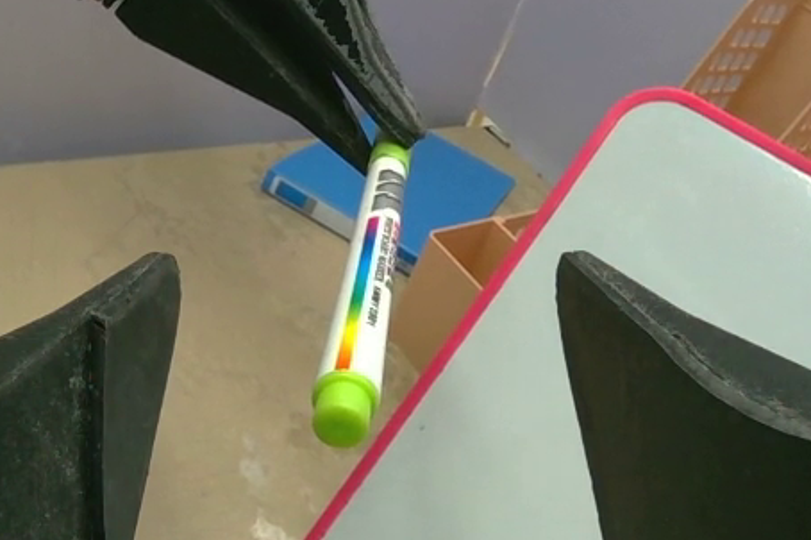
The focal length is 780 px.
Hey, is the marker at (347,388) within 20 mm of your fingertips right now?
no
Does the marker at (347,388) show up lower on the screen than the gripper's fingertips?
yes
